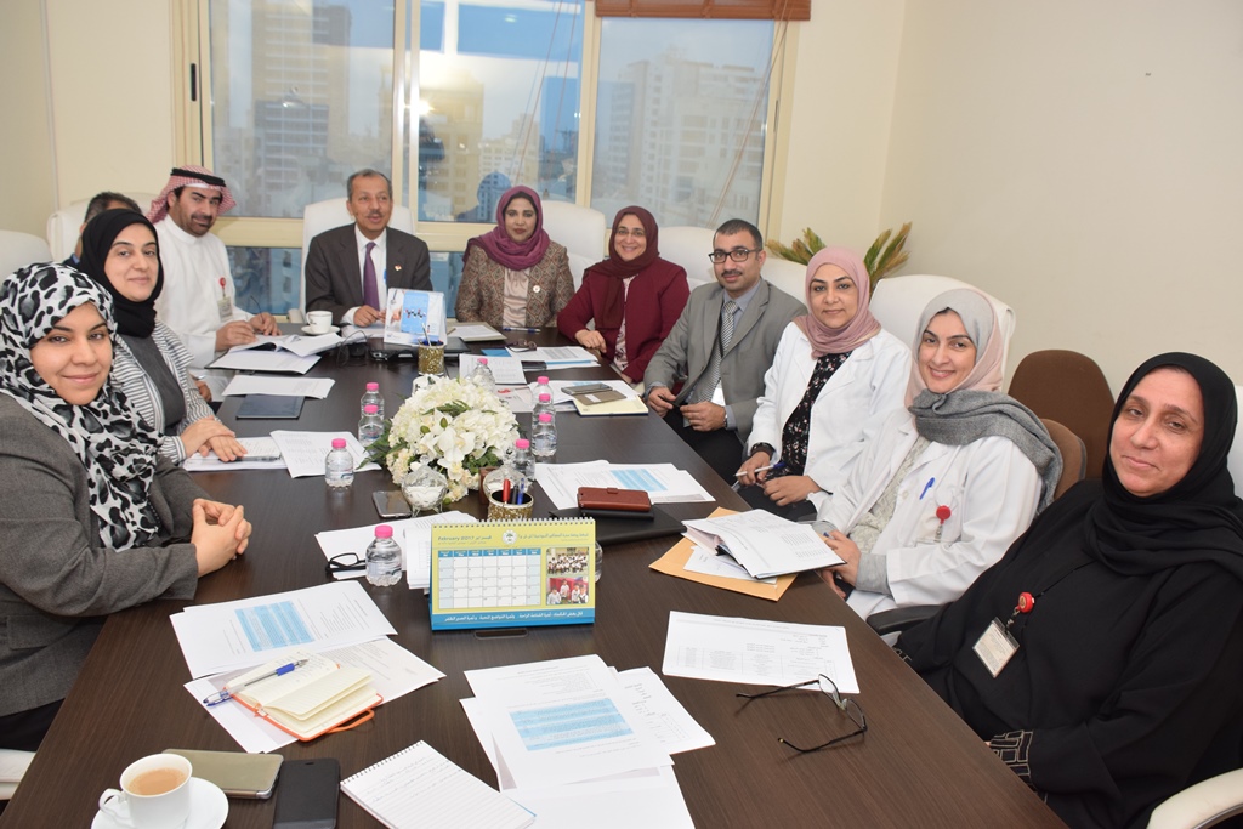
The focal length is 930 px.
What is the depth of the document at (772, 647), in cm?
151.4
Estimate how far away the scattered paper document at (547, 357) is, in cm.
351.6
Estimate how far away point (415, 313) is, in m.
3.386
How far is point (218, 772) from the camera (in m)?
1.105
